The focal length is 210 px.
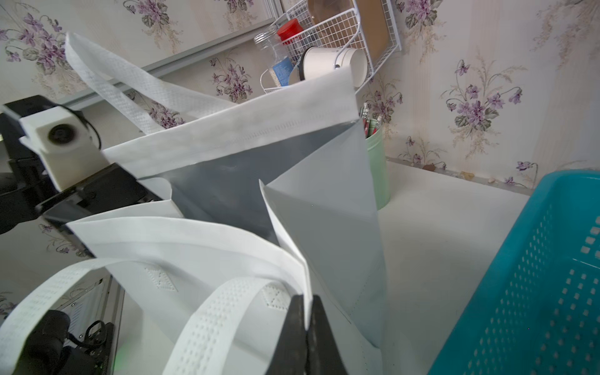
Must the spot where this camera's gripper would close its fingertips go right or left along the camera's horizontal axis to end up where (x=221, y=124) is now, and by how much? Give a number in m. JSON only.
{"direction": "left", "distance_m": 0.056}

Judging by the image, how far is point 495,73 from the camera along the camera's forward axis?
0.357 m

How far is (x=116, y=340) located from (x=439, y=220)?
665 mm

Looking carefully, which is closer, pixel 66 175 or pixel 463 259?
pixel 66 175

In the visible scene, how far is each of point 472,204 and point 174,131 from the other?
1.537 feet

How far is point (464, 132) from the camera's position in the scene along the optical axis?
435 millimetres

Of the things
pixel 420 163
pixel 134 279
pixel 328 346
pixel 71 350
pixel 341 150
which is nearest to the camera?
pixel 328 346

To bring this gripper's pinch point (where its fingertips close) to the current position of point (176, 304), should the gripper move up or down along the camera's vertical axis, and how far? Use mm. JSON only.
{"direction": "down", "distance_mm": 52}

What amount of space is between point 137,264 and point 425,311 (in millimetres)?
334

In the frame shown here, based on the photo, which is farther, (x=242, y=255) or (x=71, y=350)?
(x=71, y=350)

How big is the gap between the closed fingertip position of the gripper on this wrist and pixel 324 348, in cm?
3.1

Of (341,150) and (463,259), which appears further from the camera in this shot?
(463,259)

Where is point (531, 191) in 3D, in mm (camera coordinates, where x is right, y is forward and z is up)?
(420, 384, -8)

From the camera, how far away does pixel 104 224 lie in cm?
15.9

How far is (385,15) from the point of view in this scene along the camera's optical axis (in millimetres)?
407

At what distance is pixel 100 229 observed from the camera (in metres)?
0.164

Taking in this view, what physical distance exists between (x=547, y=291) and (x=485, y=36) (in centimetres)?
35.9

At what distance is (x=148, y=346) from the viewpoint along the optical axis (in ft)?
1.267

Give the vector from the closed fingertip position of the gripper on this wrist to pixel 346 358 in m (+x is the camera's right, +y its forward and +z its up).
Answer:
(0.025, 0.029, -0.044)

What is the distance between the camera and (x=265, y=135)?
0.471 feet

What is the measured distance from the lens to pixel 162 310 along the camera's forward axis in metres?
0.210

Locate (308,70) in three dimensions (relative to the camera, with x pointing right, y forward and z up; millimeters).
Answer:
(14, 426, 218)

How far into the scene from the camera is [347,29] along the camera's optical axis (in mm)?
386

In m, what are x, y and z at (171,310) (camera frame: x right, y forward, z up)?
(-0.128, 0.204, -0.112)

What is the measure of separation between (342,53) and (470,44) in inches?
8.65

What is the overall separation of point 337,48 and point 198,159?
1.150 ft

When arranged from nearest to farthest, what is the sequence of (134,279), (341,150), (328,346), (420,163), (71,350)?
1. (328,346)
2. (341,150)
3. (134,279)
4. (71,350)
5. (420,163)
